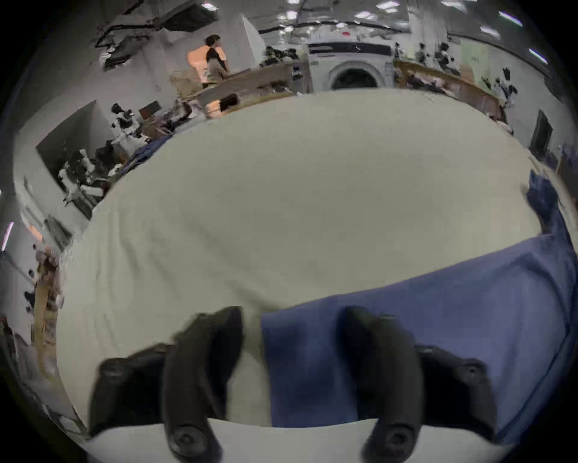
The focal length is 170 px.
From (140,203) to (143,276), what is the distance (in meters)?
0.19

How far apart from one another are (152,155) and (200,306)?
2.240 feet

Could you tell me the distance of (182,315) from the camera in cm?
11.3

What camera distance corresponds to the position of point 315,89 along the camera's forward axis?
0.85 meters

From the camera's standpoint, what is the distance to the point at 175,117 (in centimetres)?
232.9

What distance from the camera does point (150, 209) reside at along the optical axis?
0.22 metres

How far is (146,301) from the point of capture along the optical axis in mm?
125

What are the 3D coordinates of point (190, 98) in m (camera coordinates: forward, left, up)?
(0.822, 0.686, 0.929)

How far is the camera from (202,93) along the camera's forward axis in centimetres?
82.4

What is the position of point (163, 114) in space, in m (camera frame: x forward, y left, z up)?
(2.540, 2.815, 2.618)

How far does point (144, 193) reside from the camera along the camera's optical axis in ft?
0.90

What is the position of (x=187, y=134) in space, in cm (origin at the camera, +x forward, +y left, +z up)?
(51.2, 39.0, 37.4)

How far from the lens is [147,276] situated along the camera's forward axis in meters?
0.14

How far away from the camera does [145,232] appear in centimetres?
18.9
